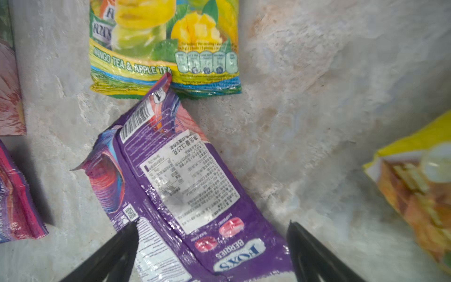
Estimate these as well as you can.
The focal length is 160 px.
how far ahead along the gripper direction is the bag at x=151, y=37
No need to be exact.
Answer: around 6 cm
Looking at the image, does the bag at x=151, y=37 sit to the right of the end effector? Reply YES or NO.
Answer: NO
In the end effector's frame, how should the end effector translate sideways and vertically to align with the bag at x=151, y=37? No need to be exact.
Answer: 4 cm to the left; 10 cm up
